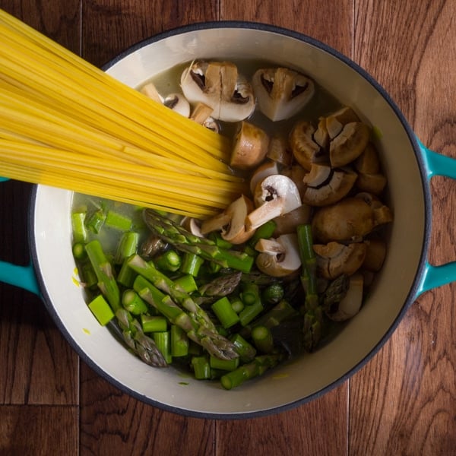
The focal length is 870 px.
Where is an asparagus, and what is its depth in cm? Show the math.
Pixel: (310, 289)
Edge pixels: (305, 224), (313, 349)
Size in the image = sqrt((313 - 305)^2 + (349 - 224)^2) = 125 px
True size ≈ 8.7 cm
Depth = focal length * true size / size in the image = 870 * 8.7 / 125 = 60.6 cm
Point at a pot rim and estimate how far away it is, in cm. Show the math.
Pixel: (417, 273)
Edge pixels: (150, 403), (350, 60)
Size in the image = sqrt((350 - 150)^2 + (403 - 60)^2) = 397 px
True size ≈ 25.0 cm
Depth = focal length * true size / size in the image = 870 * 25.0 / 397 = 54.8 cm
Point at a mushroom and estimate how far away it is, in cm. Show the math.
Pixel: (219, 89)
Edge pixels: (185, 69), (253, 109)
Size in the image = sqrt((253 - 185)^2 + (109 - 69)^2) = 79 px
True size ≈ 5.6 cm
Depth = focal length * true size / size in the image = 870 * 5.6 / 79 = 61.7 cm
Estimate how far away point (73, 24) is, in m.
0.613
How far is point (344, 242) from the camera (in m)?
0.594
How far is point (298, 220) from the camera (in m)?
0.611
